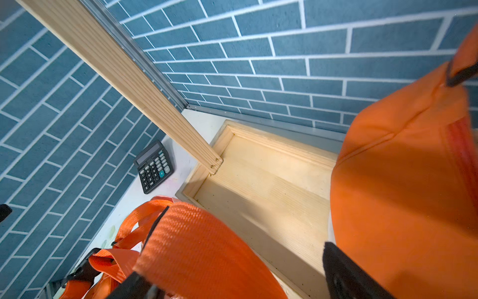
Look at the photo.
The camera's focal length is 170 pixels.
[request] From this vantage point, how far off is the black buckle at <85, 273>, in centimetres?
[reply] 28.3 centimetres.
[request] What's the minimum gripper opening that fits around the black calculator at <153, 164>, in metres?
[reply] 0.120 metres.
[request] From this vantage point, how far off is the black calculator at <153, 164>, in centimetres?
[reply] 56.3 centimetres.
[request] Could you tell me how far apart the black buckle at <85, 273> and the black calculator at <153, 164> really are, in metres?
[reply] 0.322 metres.
